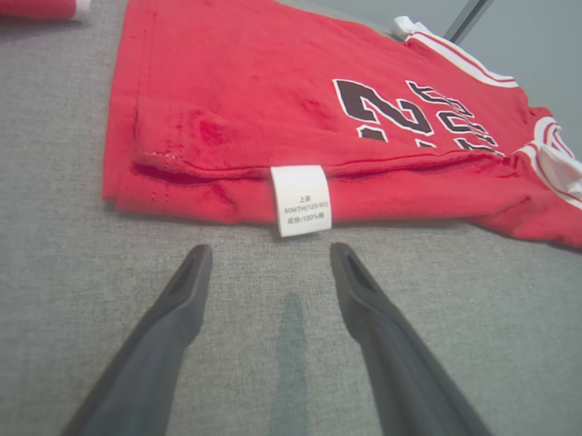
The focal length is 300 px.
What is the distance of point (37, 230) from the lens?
10.1 centimetres

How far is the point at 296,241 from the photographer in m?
0.140

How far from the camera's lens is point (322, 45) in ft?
0.813

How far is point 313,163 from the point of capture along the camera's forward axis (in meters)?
0.140

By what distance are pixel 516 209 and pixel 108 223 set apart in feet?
0.756

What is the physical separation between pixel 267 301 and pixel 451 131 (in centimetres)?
20.9

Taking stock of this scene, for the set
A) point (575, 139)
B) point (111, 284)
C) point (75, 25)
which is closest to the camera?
point (111, 284)

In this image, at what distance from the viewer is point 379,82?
24.5cm

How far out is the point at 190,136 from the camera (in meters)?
0.121

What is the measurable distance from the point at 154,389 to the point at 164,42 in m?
0.189

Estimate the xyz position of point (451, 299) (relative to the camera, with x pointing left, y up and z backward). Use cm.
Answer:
(-8.7, -4.4, -16.2)

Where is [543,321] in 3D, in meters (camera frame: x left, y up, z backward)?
(-0.160, -0.065, -0.187)

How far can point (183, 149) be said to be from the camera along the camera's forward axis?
0.115 m

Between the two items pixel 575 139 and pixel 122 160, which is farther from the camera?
pixel 575 139

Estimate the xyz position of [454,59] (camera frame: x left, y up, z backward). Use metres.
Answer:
(-0.170, 0.166, -0.319)

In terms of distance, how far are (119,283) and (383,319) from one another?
90 millimetres

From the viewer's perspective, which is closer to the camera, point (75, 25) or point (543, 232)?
point (75, 25)

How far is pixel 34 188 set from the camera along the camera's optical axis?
10.8cm

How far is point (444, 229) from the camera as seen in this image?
18.4cm

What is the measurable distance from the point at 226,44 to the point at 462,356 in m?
0.232

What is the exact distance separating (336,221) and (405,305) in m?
0.055

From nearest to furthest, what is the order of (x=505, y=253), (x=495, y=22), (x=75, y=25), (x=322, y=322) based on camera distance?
(x=322, y=322), (x=75, y=25), (x=505, y=253), (x=495, y=22)

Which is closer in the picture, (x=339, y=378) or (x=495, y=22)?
(x=339, y=378)
